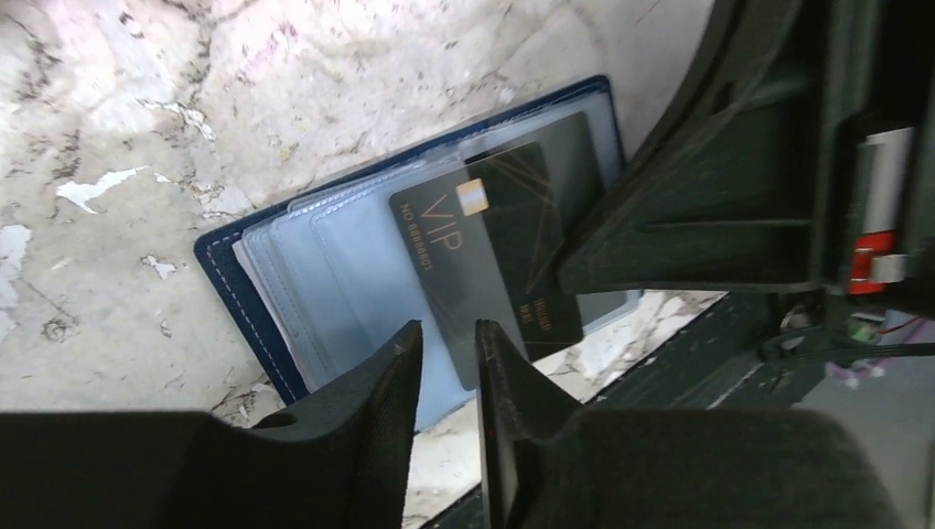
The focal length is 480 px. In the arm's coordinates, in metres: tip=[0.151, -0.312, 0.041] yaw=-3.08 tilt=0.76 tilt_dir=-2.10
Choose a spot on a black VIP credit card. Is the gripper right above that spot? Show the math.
Black VIP credit card: pixel (486, 254)
Going straight down, the gripper lands at: (422, 309)
Error right in the image ≈ 0.024 m
Error up in the image ≈ 0.018 m
Image right, in the arm's axes = (cos(yaw), sin(yaw)) = (cos(-3.08), sin(-3.08)) = (-0.998, -0.062)
Image up, in the arm's axes = (-sin(yaw), cos(yaw)) = (0.062, -0.998)
Move = error right × image right + error up × image up = 0.024 × (-0.998, -0.062) + 0.018 × (0.062, -0.998) = (-0.023, -0.019) m
Goal = tip + move = (0.151, -0.312) + (-0.023, -0.019) = (0.128, -0.331) m
Distance to move = √((-0.023)² + (-0.019)²) = 0.030 m
Lined up (within 0.02 m)? 0.030 ≥ 0.02, so no
